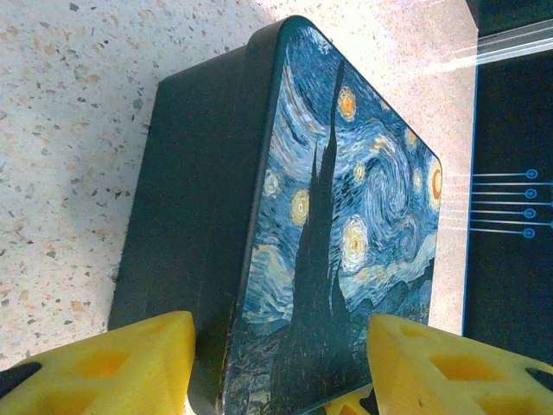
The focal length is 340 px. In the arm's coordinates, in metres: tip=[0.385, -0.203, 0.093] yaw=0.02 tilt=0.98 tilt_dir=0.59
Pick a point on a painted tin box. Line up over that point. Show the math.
Painted tin box: pixel (282, 224)
Where the gripper would land: (263, 325)
Offset right in the picture ≈ 0.008 m
Offset up in the picture ≈ 0.029 m
Picture right, in the arm's axes = (cos(yaw), sin(yaw)) = (cos(0.02), sin(0.02)) = (1.000, 0.020)
Picture up, in the arm's axes = (-sin(yaw), cos(yaw)) = (-0.020, 1.000)
Move = offset right · picture right + offset up · picture up = 0.008 · (1.000, 0.020) + 0.029 · (-0.020, 1.000) = (0.007, 0.029) m
Target = tip + move = (0.385, -0.203) + (0.007, 0.029) = (0.392, -0.174) m
Distance to move = √(0.007² + 0.029²) = 0.030 m
Lined up before moving (within 0.02 m)? 0.030 ≥ 0.02, so no
